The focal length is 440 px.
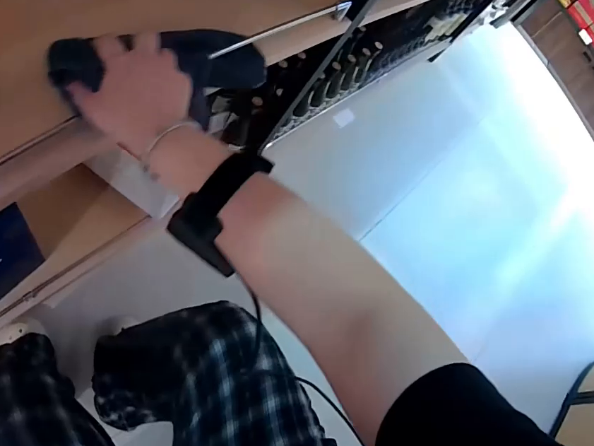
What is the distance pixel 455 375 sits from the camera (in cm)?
23.8

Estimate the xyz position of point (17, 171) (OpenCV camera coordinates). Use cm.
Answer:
(-25.9, -4.9, 34.4)

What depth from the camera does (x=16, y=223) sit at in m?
0.578

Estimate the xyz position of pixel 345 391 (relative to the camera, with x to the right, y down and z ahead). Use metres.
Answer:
(0.036, 0.111, 0.276)

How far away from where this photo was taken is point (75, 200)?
0.944 metres

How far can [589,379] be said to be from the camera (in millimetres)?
1665

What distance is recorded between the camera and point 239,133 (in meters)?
0.998

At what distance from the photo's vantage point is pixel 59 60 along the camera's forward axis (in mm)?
332

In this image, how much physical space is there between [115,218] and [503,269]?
146.3 centimetres

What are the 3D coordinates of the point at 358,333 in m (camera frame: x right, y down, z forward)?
(0.042, 0.071, 0.277)

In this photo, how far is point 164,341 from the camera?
2.055 feet

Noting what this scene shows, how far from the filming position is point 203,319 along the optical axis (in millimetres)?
592

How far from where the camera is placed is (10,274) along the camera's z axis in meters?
0.668
